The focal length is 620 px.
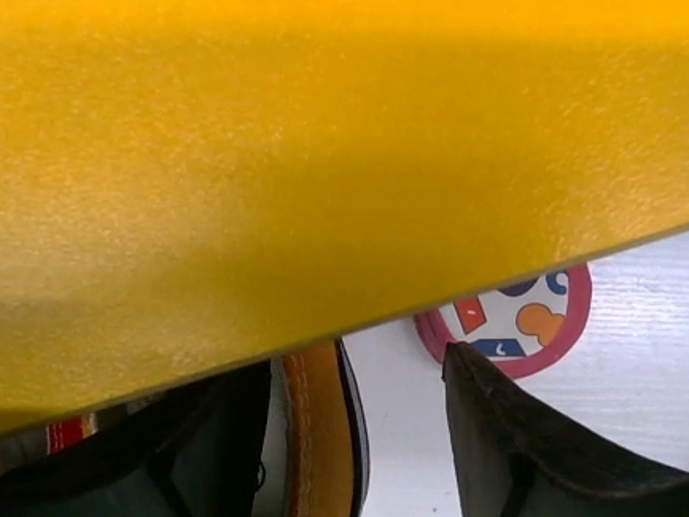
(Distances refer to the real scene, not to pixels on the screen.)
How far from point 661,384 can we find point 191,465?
0.290m

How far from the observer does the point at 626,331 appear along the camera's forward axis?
1.024ft

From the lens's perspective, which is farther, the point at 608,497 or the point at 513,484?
the point at 513,484

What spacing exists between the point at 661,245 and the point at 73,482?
0.314m

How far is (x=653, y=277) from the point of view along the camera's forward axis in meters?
0.312

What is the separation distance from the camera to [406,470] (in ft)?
1.042

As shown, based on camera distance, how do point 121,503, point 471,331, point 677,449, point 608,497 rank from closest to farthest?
point 608,497, point 121,503, point 471,331, point 677,449

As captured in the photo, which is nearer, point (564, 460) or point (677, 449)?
point (564, 460)

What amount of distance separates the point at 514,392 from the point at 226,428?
50 mm

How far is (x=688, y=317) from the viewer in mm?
310

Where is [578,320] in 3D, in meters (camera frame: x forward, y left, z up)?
(0.273, -0.105, -0.028)

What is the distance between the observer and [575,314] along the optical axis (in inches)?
10.63

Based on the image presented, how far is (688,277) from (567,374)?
3.16 inches

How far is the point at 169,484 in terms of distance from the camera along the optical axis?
0.263 ft

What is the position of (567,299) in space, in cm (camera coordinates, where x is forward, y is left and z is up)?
(26.8, -9.8, -1.8)

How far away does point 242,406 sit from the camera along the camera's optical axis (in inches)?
4.74

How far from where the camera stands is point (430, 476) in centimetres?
31.6
